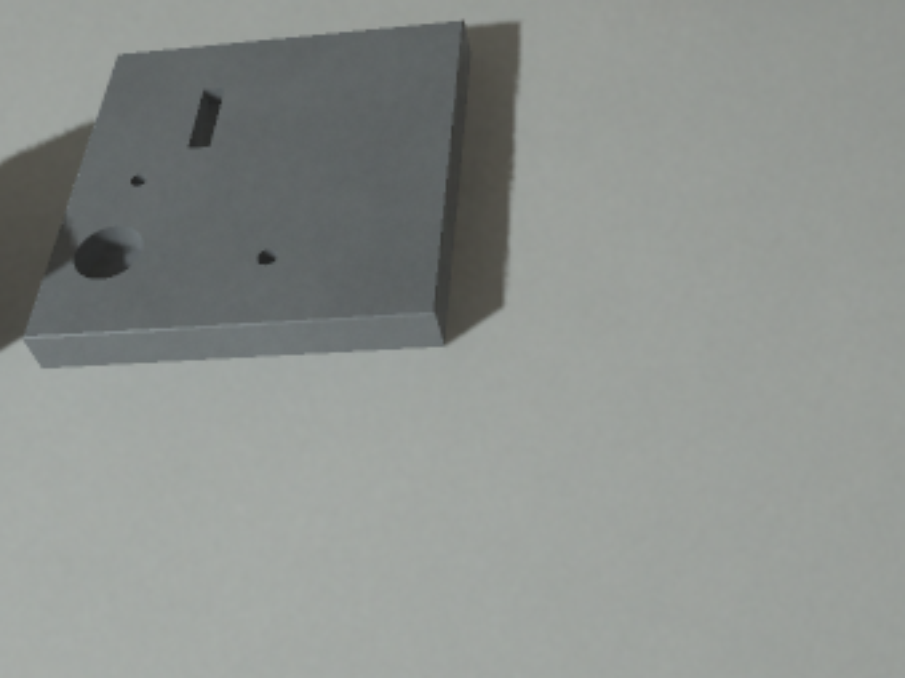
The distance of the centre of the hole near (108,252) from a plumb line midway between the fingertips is 8.5 in.
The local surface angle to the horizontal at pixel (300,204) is 0°.
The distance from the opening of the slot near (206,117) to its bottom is 0.2 in.
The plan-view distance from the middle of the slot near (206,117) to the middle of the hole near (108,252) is 2.0 in.
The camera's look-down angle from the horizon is 50°.
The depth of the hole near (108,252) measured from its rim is 0.3 in.
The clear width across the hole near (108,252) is 0.7 in.
